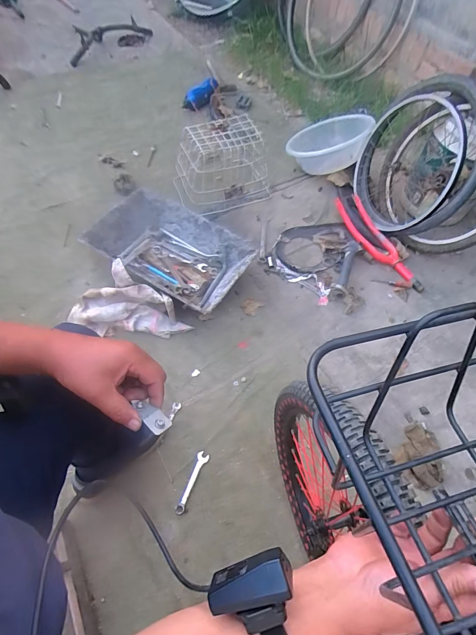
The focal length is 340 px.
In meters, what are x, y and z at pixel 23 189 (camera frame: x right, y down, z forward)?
(-0.808, -0.470, 1.338)

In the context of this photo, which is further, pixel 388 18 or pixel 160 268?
pixel 388 18

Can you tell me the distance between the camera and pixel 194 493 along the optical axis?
0.78 meters

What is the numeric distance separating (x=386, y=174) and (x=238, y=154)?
536 mm

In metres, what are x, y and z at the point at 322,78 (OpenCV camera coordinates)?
(0.407, -1.145, 1.806)

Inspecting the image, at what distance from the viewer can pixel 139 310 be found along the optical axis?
1013 millimetres

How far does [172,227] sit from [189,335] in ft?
1.35

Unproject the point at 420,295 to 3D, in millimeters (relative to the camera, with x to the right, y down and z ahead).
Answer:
(638, -68, 1216)

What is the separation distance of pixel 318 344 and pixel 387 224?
1.825 ft

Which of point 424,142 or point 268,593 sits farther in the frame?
point 424,142

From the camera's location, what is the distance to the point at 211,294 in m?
1.05

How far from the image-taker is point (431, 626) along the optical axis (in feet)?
0.47

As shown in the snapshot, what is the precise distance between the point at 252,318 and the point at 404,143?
2.524ft

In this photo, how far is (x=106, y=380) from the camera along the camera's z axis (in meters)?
0.35

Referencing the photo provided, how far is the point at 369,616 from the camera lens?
247 mm

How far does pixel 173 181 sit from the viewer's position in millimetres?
1417

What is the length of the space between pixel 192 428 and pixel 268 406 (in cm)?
21.5

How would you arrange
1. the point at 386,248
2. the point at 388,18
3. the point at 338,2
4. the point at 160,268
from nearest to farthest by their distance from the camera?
1. the point at 160,268
2. the point at 386,248
3. the point at 388,18
4. the point at 338,2

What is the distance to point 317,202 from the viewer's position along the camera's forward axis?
1402mm

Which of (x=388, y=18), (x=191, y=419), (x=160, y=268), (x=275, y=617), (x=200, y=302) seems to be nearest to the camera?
(x=275, y=617)

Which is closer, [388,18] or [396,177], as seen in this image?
[396,177]

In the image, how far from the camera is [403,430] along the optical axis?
0.94 m

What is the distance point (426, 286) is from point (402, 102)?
1.937 feet
